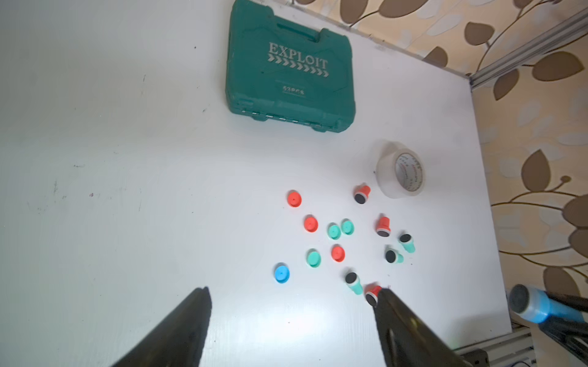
- end effector tip to the blue cap @ (281, 272) distance: 0.273m
